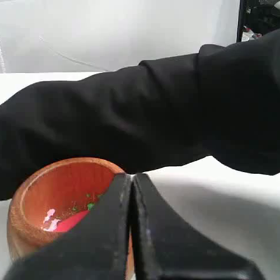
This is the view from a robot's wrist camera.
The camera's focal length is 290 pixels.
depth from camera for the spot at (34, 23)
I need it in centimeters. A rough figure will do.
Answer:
~72 centimeters
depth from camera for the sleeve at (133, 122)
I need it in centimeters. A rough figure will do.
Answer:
~26 centimeters
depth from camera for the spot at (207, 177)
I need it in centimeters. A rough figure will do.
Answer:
~40 centimeters
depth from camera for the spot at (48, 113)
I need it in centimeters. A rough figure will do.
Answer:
~25 centimeters
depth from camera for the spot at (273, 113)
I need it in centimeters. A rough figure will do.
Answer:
~22 centimeters
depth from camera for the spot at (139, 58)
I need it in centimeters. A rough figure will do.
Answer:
~77 centimeters
